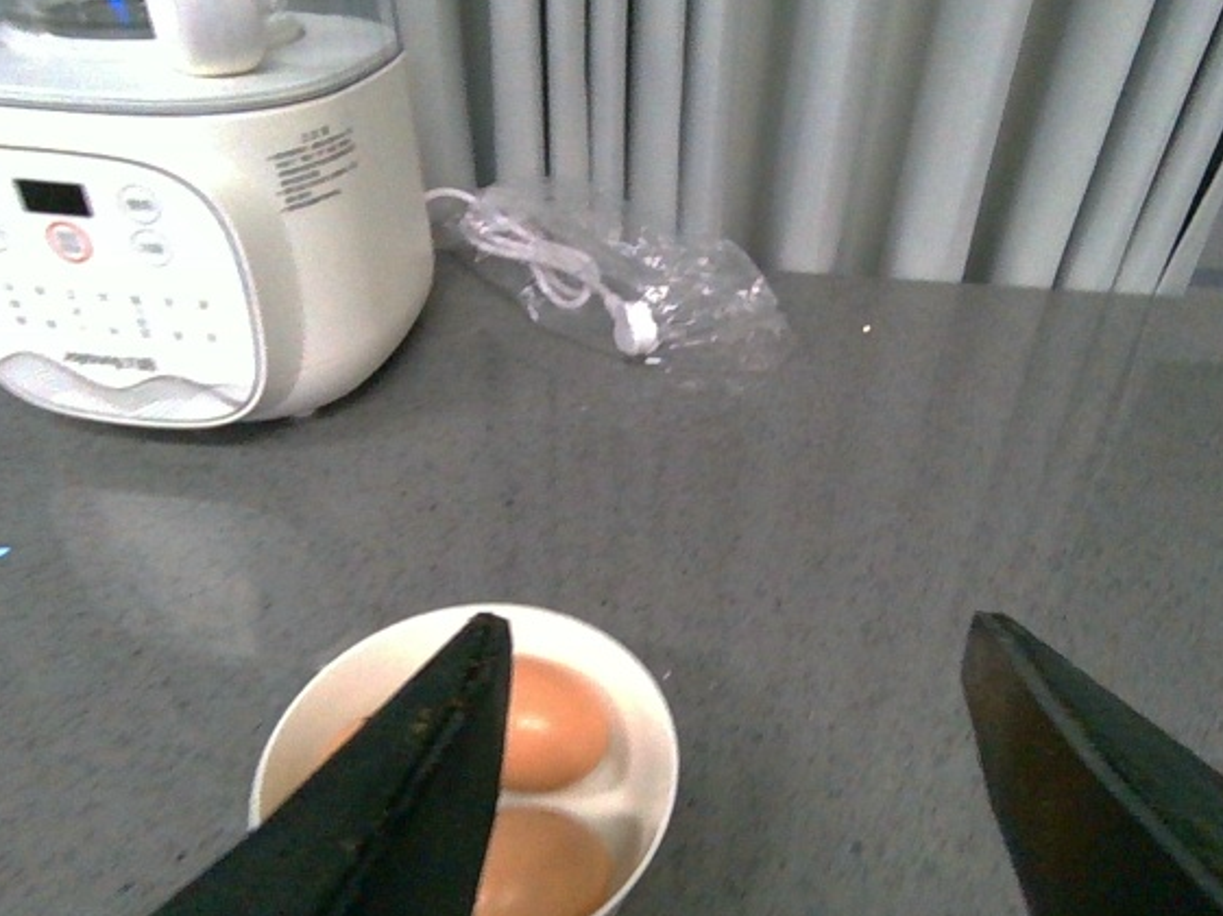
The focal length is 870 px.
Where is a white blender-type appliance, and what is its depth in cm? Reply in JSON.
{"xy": [195, 247], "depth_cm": 36.6}
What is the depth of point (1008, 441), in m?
0.49
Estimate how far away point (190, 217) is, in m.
0.36
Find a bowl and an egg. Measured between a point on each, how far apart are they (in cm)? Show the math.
Bowl: at (624, 801), depth ≈ 27.2 cm
Egg: at (556, 716), depth ≈ 27.1 cm
Difference across the image ≈ 3.4 cm
Depth difference = 27.2 - 27.1 = 0.1 cm
Total distance = √(difference across the image² + depth difference²) = √(3.4² + 0.1²) = 3.4 cm
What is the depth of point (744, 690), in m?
0.33
